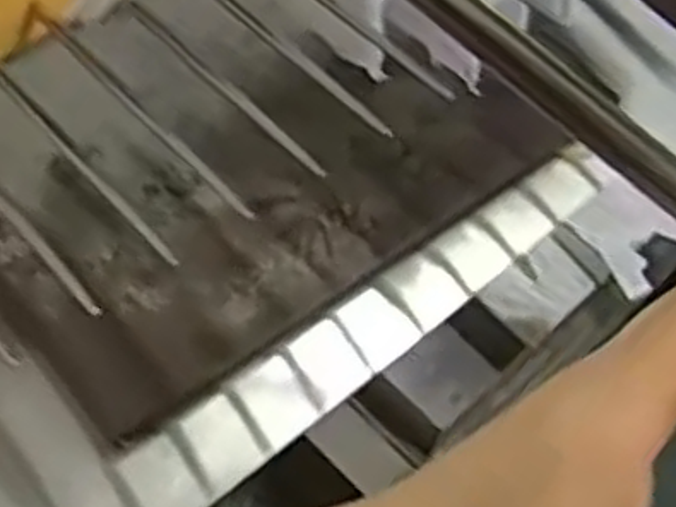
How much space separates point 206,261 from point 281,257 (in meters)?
0.034

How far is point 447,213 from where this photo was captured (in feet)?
1.639

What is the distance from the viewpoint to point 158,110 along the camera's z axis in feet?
1.674

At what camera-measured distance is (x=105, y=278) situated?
47.1 centimetres

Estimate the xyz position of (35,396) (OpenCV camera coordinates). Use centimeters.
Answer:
(-13.0, 6.1, 45.2)

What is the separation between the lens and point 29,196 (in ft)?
1.603

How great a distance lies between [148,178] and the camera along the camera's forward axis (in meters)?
0.501

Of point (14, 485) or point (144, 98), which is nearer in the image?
point (14, 485)

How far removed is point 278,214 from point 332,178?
0.033 m

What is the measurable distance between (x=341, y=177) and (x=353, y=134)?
0.026 meters

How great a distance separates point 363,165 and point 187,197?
0.085 meters

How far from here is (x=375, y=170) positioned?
509 mm

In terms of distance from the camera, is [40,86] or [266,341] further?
[40,86]

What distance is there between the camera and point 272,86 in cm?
53.2

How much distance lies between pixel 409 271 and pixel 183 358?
211mm

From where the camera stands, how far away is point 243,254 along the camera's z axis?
478 millimetres

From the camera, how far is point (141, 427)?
1.451 ft

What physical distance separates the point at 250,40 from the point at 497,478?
1.176 feet

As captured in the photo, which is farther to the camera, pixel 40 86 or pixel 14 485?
pixel 40 86

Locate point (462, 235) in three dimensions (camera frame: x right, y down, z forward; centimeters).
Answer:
(7.6, -1.1, 65.6)

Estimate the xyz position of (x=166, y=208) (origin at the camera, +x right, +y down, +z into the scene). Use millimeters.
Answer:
(-79, -21, 492)
